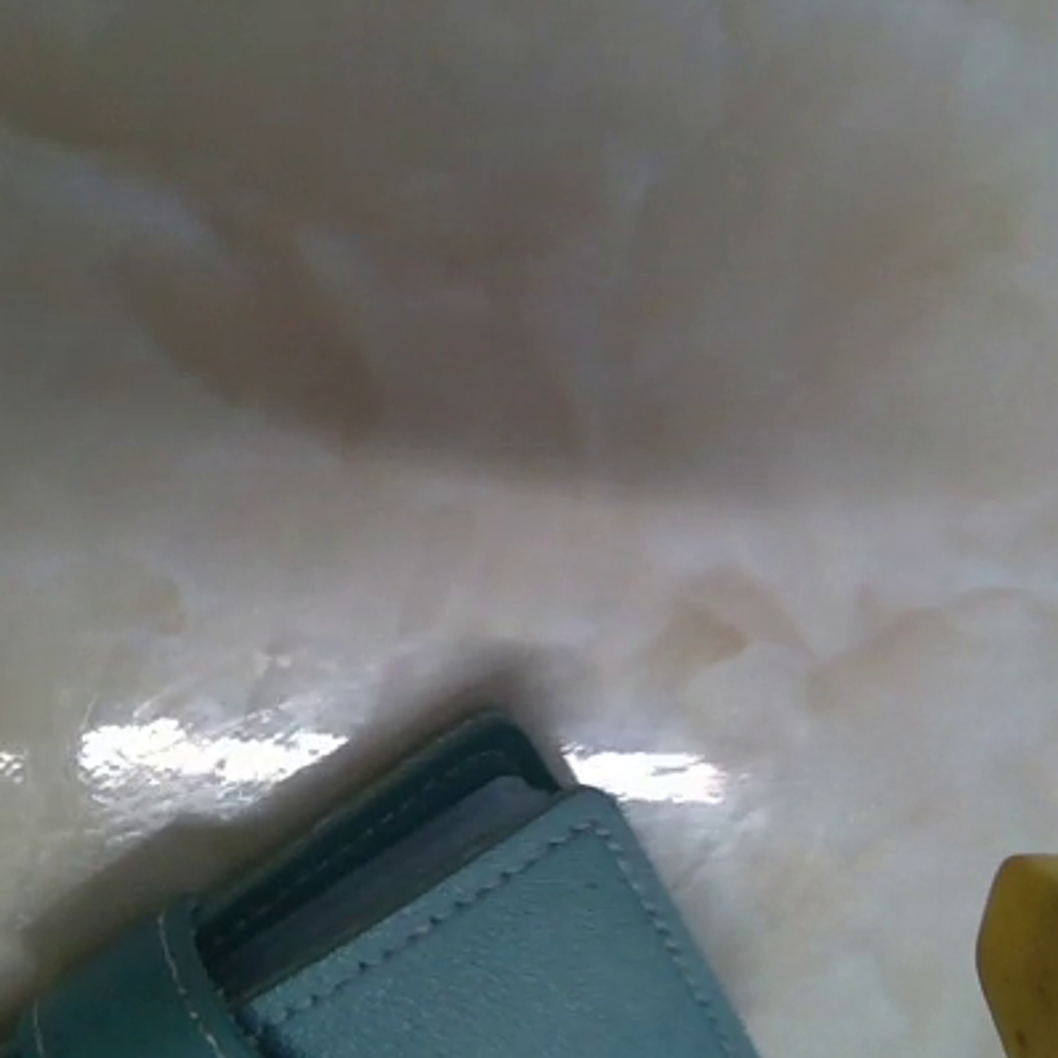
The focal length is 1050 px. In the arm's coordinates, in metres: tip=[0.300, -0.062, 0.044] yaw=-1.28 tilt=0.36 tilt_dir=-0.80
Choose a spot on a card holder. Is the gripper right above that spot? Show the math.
Card holder: pixel (525, 1003)
Spot straight below the gripper: (385, 754)
Error right in the picture: about 0.012 m
Error up in the picture: about -0.026 m
Picture right, in the arm's axes = (cos(yaw), sin(yaw)) = (cos(-1.28), sin(-1.28)) = (0.287, -0.958)
Picture up, in the arm's axes = (-sin(yaw), cos(yaw)) = (0.958, 0.287)
Move = error right * picture right + error up * picture up = 0.012 * (0.287, -0.958) + (-0.026) * (0.958, 0.287) = (-0.021, -0.019) m
Target = tip + move = (0.300, -0.062) + (-0.021, -0.019) = (0.279, -0.081) m
Distance to move = sqrt((-0.021)^2 + (-0.019)^2) = 0.028 m
Lined up (within 0.02 m)? 0.028 >= 0.02, so no
